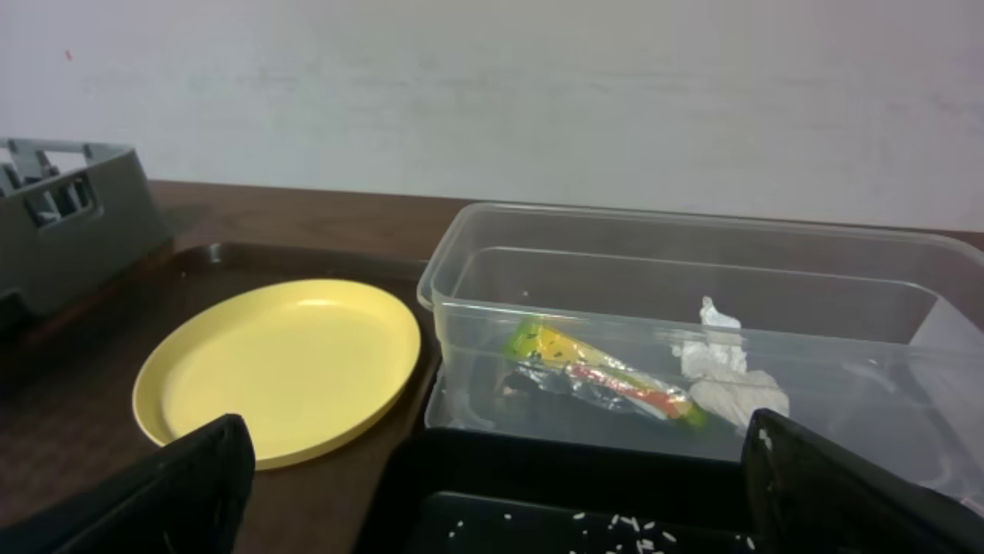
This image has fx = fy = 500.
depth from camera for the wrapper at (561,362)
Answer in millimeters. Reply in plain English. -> In camera coordinates, the wrapper at (561,362) has a depth of 277 millimeters.
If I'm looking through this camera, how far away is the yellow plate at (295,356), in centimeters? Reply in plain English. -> From the lens, the yellow plate at (295,356) is about 36.5 centimeters away.
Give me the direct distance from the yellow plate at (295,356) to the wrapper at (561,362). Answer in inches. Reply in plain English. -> The distance from the yellow plate at (295,356) to the wrapper at (561,362) is 8.0 inches.
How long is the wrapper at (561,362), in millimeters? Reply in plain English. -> The span of the wrapper at (561,362) along its longest direction is 108 millimeters.
